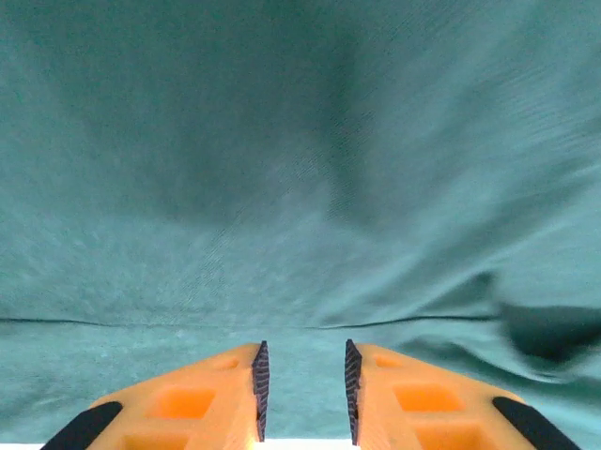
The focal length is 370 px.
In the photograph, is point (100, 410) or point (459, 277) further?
point (459, 277)

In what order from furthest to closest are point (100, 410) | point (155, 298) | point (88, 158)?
1. point (155, 298)
2. point (88, 158)
3. point (100, 410)

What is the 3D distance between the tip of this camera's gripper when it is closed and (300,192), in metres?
0.050

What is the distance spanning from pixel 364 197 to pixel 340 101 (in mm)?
32

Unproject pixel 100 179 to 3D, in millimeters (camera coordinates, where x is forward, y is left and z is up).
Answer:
(107, 59, 13)

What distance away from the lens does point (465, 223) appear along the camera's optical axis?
0.420 feet

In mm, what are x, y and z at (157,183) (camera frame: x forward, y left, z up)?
(110, 43, 12)

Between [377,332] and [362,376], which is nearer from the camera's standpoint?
[362,376]

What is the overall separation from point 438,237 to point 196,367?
92 mm

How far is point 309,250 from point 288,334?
4.0 cm

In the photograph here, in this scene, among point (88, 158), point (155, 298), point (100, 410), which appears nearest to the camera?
point (100, 410)

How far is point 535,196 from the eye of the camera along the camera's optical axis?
12.5 centimetres

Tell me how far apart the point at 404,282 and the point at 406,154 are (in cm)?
5.1

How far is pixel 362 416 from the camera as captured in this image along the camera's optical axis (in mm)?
72

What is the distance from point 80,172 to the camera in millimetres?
106

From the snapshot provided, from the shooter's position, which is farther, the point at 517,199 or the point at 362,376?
the point at 517,199

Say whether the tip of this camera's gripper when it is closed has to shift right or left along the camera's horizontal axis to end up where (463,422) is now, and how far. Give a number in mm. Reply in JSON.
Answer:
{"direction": "right", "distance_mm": 24}

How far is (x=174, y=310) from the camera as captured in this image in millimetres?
135

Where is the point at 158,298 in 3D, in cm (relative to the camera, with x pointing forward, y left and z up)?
(13.1, 5.1, -2.6)

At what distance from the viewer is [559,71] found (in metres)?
0.104

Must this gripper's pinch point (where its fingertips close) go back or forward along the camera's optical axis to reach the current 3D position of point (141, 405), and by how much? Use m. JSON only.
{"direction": "back", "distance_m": 0.031}

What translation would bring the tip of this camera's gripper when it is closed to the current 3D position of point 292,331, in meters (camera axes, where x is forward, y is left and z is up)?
(0.052, 0.005, -0.007)

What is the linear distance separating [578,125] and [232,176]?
0.355 feet

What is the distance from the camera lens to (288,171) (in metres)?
0.112

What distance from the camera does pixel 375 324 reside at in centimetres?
14.8

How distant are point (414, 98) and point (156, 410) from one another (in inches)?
3.85

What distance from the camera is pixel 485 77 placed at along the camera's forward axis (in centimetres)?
10.3
